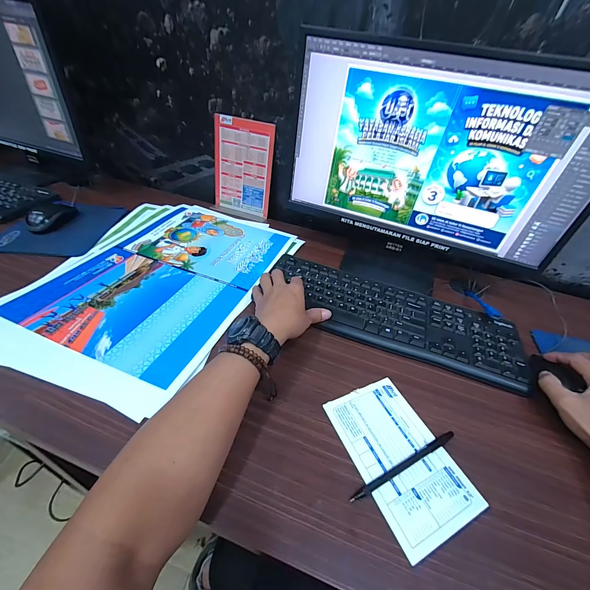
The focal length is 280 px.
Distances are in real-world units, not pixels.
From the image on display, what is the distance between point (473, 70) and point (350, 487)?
1.839ft

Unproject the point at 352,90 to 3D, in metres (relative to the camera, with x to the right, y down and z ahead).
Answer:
(0.093, -0.332, 0.458)

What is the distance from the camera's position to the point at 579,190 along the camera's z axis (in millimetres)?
421

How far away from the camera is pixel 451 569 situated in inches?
10.00

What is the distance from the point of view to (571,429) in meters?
0.346

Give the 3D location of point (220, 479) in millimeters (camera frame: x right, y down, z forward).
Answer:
(-75, 184, 280)

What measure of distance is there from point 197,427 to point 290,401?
5.18 inches

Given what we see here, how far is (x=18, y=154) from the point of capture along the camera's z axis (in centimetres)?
80.1

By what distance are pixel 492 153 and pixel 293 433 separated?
0.501 m

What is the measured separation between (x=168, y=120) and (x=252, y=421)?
741mm

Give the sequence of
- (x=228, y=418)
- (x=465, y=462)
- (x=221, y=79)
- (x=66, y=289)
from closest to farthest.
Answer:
(x=228, y=418) < (x=465, y=462) < (x=66, y=289) < (x=221, y=79)

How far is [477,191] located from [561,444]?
0.380 m

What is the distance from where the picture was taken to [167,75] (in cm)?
64.0

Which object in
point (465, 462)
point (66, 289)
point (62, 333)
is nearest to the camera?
point (465, 462)

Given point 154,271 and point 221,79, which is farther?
point 221,79

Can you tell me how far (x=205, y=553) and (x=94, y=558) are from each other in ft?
2.457

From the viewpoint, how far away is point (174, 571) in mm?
747

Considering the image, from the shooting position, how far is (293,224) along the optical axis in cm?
72.3

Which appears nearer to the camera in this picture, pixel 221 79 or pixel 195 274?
pixel 195 274

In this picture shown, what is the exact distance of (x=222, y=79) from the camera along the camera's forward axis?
0.606 meters

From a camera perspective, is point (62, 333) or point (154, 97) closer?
point (62, 333)

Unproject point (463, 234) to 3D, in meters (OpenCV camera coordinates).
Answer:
(0.309, -0.111, 0.514)

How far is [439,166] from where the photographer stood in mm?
470
